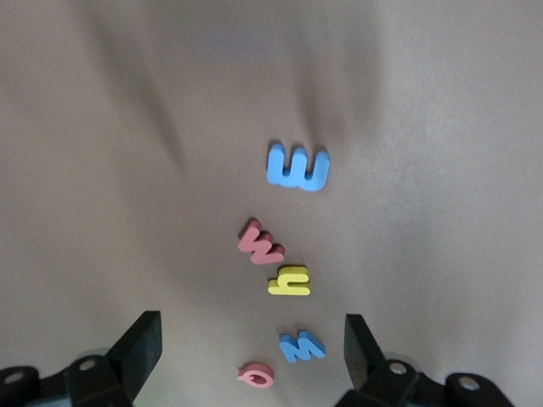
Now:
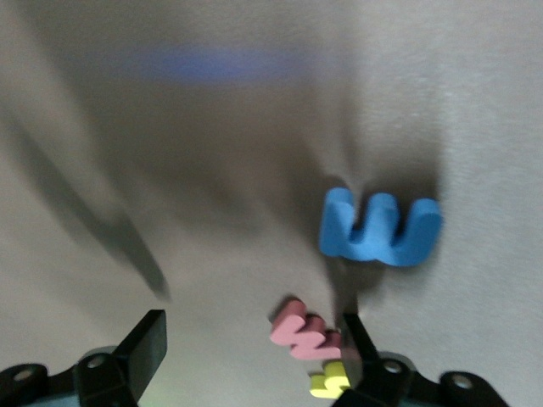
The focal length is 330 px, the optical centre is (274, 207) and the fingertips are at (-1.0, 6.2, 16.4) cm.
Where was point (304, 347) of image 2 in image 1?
[259, 253]
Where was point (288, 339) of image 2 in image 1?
[250, 247]
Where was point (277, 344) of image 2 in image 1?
[243, 251]
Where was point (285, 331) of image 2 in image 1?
[247, 240]
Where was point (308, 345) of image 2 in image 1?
[262, 251]
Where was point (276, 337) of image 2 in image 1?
[242, 245]
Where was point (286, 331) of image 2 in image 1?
[248, 240]
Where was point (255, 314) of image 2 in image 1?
[229, 231]
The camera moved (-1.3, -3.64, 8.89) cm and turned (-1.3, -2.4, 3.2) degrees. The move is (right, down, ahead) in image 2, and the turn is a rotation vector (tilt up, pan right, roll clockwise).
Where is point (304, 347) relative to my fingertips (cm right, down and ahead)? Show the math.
In image 1: (259, 253)
Lens distortion: small
With the camera's turn undone = (259, 253) rotated by (1.3, 2.4, -3.2) degrees = (275, 246)
Disparity in y = 246 - 347 = -101 px
Pixels from centre = 246 - 207 = 39 px
Depth = (focal length · move down - pixels from centre · move ahead) / disparity = (330 · (-3.64) - 39 · 8.89) / (-101) = (-1201.2 - 346.71) / (-101) = -1547.91 / (-101) = 15.3 cm
Right of the camera = (x - centre x) · depth / focal length = (304 - 274) · 15.3 / 330 = 1.4 cm
Down from the camera = (y - centre y) · depth / focal length = (347 - 207) · 15.3 / 330 = 6.5 cm
From the fingertips = (right, down, depth) - fingertips = (1.4, 6.5, 15.3) - (-1.0, 6.2, 16.4) = (2.4, 0.3, -1.1) cm
Between the fingers? maybe
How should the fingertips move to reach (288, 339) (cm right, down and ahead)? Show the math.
In image 1: (250, 247)
Lens distortion: small
With the camera's turn undone = (250, 247) rotated by (1.3, 2.4, -3.2) degrees = (266, 240)
Disparity in y = 240 - 339 = -99 px
Pixels from centre = 240 - 207 = 33 px
Depth = (focal length · move down - pixels from centre · move ahead) / disparity = (330 · (-3.64) - 33 · 8.89) / (-99) = (-1201.2 - 293.37) / (-99) = -1494.57 / (-99) = 15.1 cm
Right of the camera = (x - centre x) · depth / focal length = (288 - 274) · 15.1 / 330 = 0.6 cm
Down from the camera = (y - centre y) · depth / focal length = (339 - 207) · 15.1 / 330 = 6.0 cm
From the fingertips = (right, down, depth) - fingertips = (0.6, 6.0, 15.1) - (-1.0, 6.2, 16.4) = (1.6, -0.2, -1.3) cm
Between the fingers? yes
